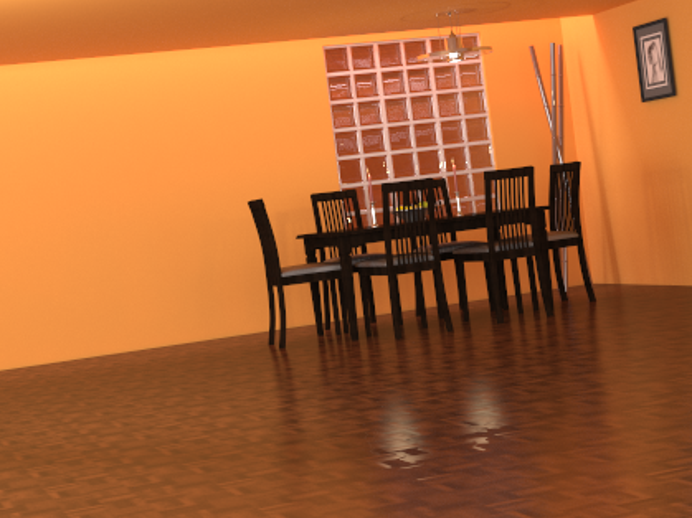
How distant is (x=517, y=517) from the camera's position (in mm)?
3225

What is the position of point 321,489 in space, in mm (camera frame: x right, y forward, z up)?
(-65, 3797, -593)

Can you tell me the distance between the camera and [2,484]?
14.6 feet

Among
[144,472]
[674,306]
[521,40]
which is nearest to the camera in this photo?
[144,472]

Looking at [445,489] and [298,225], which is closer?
[445,489]

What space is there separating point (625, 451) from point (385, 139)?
18.3 feet

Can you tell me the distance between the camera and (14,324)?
8.48m

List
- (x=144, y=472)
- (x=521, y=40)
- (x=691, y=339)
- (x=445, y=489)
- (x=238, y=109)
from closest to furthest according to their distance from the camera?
(x=445, y=489) < (x=144, y=472) < (x=691, y=339) < (x=238, y=109) < (x=521, y=40)

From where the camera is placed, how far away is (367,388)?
5.70 meters

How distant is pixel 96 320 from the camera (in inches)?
340

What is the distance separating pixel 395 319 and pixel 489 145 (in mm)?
2344

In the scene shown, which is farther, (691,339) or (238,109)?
(238,109)

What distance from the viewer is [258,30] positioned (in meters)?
7.92

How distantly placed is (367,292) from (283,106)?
131 centimetres

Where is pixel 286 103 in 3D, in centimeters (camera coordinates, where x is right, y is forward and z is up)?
(-37, 903, 97)

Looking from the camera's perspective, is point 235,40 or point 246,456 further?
point 235,40

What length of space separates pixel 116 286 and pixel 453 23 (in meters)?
2.55

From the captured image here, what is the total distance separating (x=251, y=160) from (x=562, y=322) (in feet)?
8.10

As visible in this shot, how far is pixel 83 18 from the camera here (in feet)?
21.9

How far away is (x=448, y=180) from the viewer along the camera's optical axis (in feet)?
30.8

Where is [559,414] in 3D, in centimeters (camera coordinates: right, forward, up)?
(65, 453, -48)

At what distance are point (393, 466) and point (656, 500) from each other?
3.10 feet

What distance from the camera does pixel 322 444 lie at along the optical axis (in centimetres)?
449
